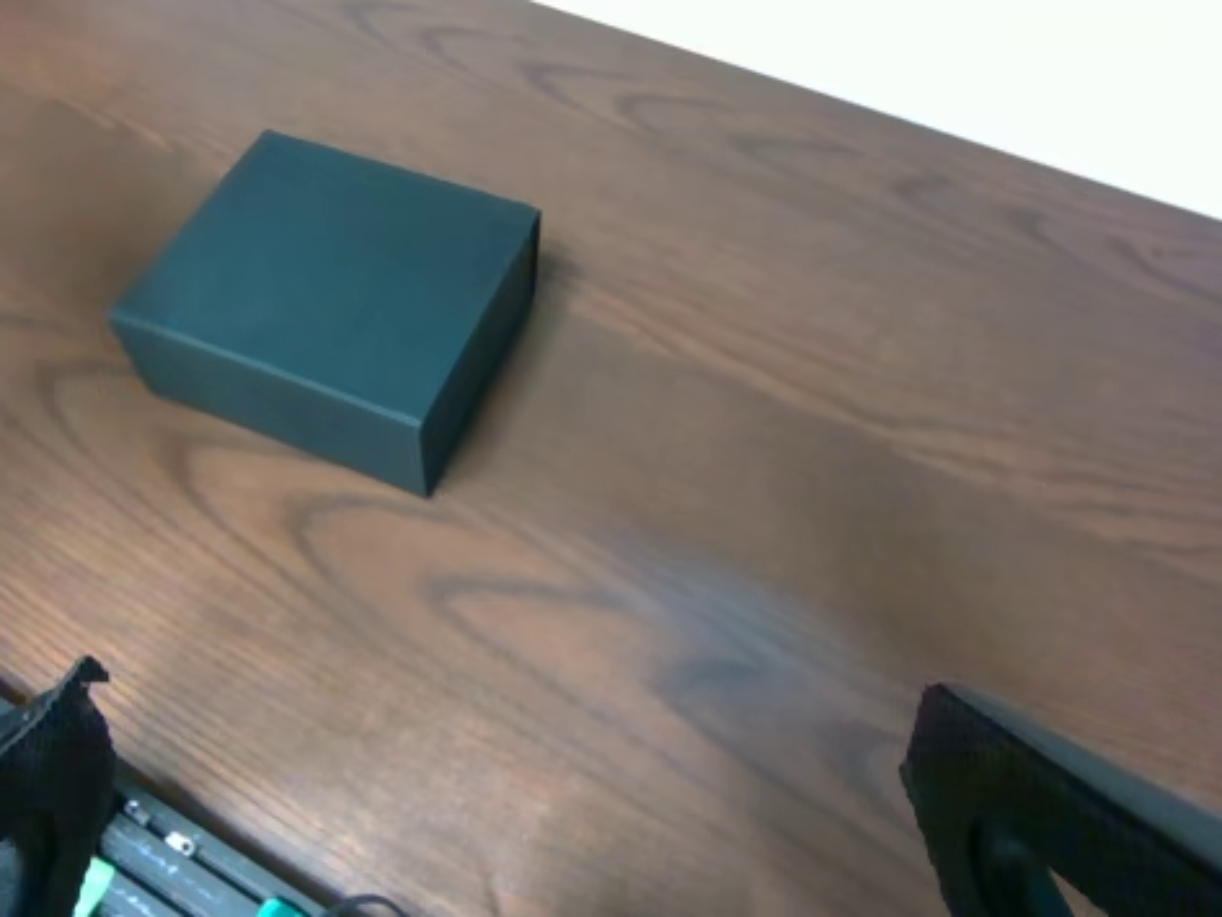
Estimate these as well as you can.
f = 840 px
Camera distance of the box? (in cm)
48.1

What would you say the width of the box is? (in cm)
21.2

